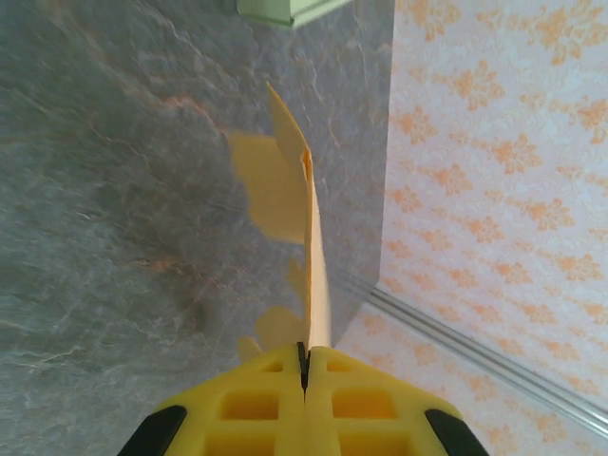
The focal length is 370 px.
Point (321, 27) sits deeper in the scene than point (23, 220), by 12.2 centimeters.
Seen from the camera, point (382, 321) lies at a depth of 85.7 centimeters.
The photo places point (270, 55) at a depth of 26.7 centimeters.
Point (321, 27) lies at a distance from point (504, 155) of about 27.5 centimeters.
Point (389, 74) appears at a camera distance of 43.9 centimeters.
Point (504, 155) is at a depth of 43.9 centimeters.
